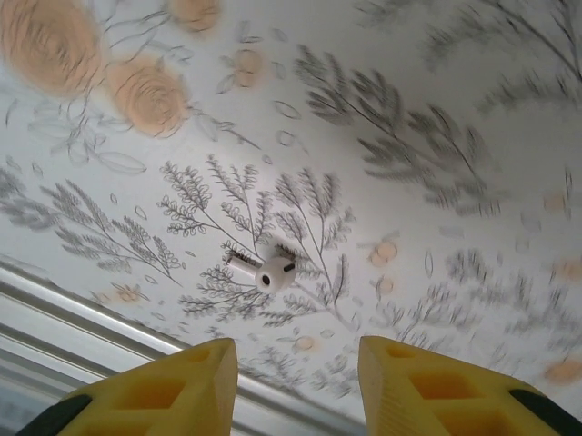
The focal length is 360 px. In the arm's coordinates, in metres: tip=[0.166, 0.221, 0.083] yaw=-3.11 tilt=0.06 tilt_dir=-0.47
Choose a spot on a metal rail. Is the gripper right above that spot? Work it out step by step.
Metal rail: at (109, 318)
Going straight down, the gripper lands at: (303, 230)
Gap right in the image ≈ -0.105 m
Gap up in the image ≈ -0.054 m
Image right, in the arm's axes = (cos(yaw), sin(yaw)) = (cos(-3.11), sin(-3.11)) = (-1.000, -0.032)
Image up, in the arm's axes = (-sin(yaw), cos(yaw)) = (0.032, -1.000)
Move = gap right · image right + gap up · image up = -0.105 · (-1.000, -0.032) + (-0.054) · (0.032, -1.000) = (0.103, 0.057) m
New position = tip + move = (0.166, 0.221) + (0.103, 0.057) = (0.269, 0.278) m
Distance to move = √(0.103² + 0.057²) = 0.118 m
Lined up (within 0.02 m)? 0.118 ≥ 0.02, so no
